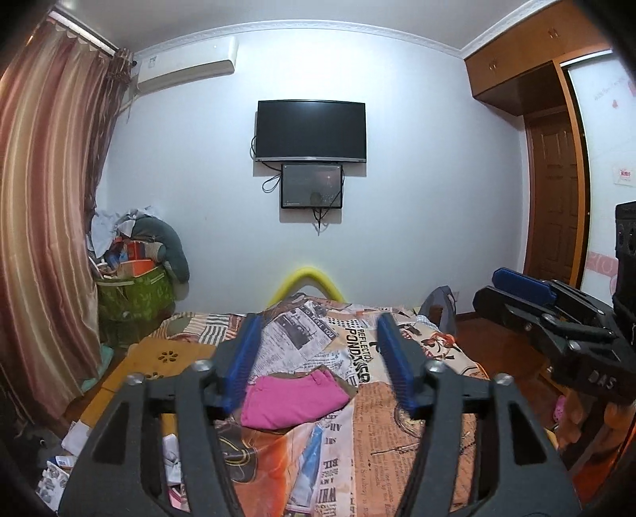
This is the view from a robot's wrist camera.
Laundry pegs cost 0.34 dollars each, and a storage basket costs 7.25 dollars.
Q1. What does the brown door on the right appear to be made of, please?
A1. It appears to be wood.

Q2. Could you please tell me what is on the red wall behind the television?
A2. The wall is actually white.

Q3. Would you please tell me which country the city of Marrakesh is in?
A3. Marrakesh is in Morocco.

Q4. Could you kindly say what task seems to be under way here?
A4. Possibly folding or tidying clothes.

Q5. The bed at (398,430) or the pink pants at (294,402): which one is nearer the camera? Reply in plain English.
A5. The bed, it seems.

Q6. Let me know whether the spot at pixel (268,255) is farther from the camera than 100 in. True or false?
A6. false

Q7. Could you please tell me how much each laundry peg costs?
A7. 0.34 dollars each.

